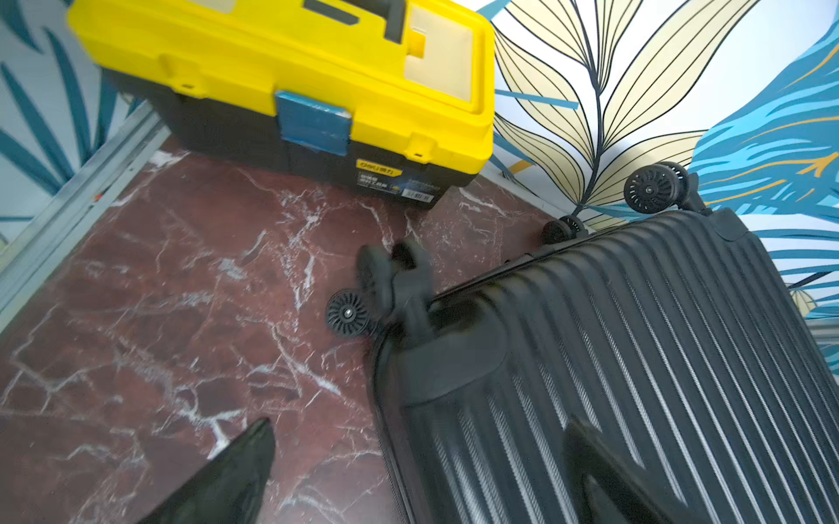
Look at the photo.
> Estimate how far the caster wheel near x=348, y=315 sits to the left or right of the gripper tips. (in centimetres) A rough figure will do. Reply in plain English.
The sideways correction needed to align the end effector with the caster wheel near x=348, y=315 is 9 cm left.
> What's the z-distance of the caster wheel near x=348, y=315 from the camera, in centimetres? A rough figure will do. Reply in plain English.
As far as I can tell, the caster wheel near x=348, y=315 is 37 cm from the camera.
